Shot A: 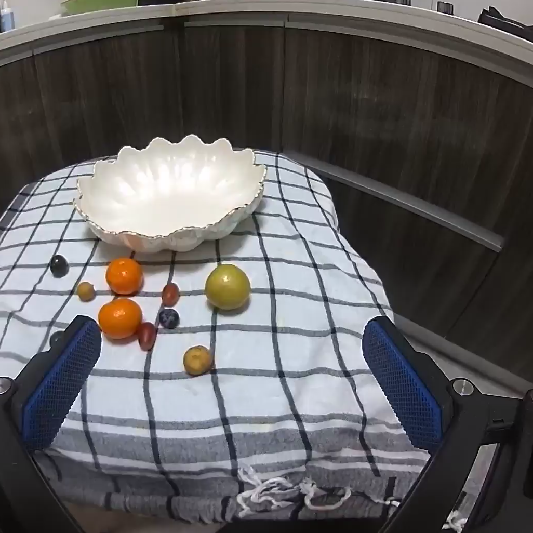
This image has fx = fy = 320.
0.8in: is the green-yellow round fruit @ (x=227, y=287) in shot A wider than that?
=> Yes.
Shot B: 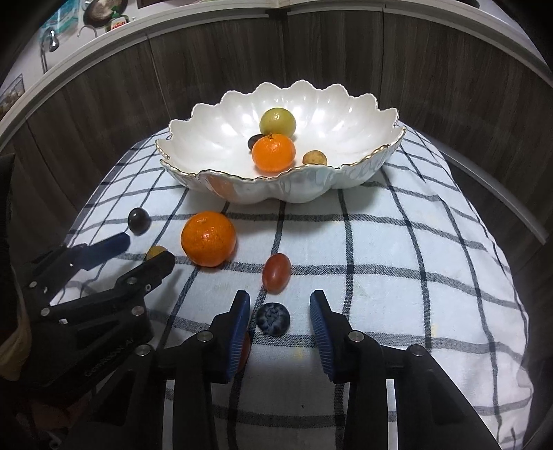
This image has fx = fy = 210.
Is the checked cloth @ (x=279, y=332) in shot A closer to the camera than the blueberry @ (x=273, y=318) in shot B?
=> No.
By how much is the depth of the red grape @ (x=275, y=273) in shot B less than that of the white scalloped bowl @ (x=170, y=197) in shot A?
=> 14.9in.
